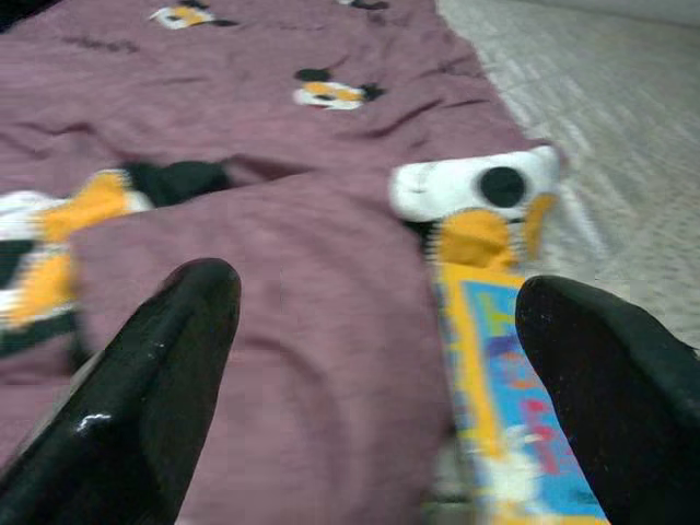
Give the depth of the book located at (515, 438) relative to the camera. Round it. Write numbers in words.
twenty-four centimetres
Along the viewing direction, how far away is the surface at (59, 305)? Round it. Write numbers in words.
twenty-six centimetres
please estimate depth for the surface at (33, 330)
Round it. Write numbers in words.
twenty-five centimetres
